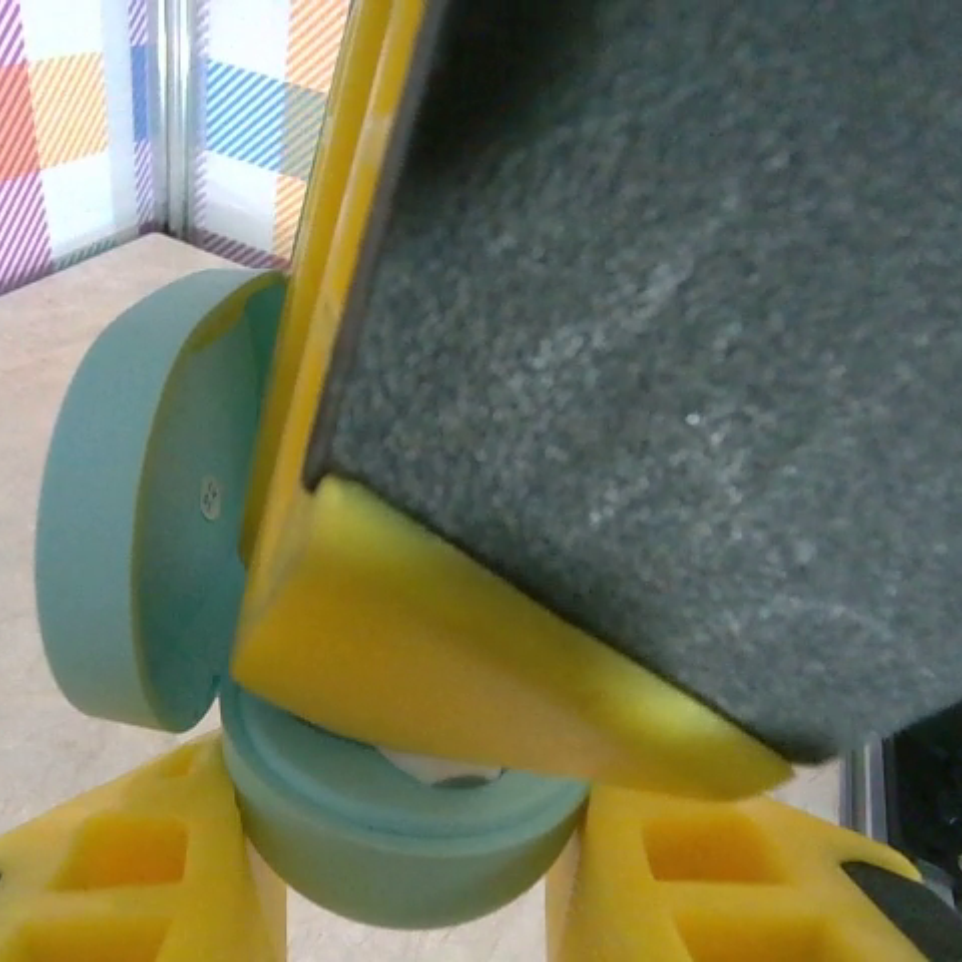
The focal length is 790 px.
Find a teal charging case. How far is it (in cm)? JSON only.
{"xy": [379, 830], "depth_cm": 6.6}
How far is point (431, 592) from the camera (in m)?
0.037
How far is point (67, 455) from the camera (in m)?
0.067
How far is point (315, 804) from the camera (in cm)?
6.7
